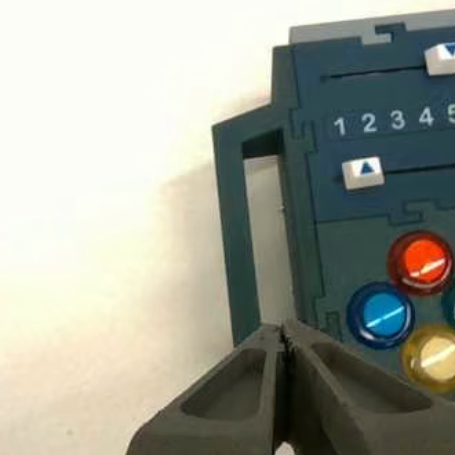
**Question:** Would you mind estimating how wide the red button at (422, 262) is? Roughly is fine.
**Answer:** The red button at (422, 262) measures 1 inch across.

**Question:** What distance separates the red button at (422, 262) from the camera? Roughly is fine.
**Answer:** From where the picture was taken, the red button at (422, 262) is about 11 inches away.

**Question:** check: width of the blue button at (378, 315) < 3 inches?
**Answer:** yes

